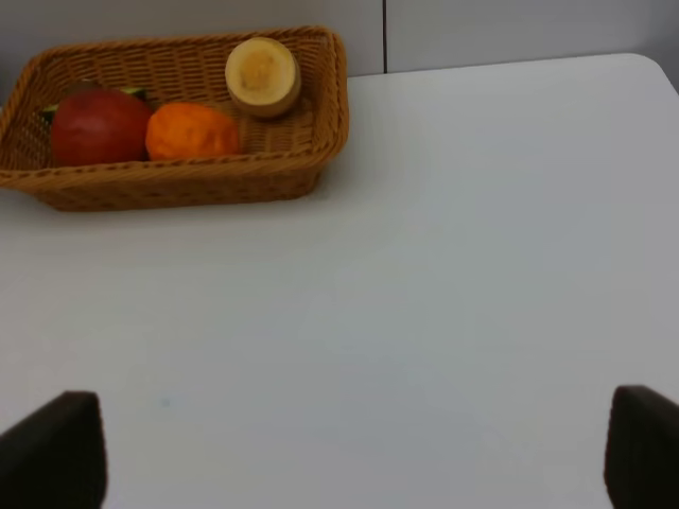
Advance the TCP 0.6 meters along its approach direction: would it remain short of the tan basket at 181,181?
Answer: no
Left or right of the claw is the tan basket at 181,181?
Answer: left
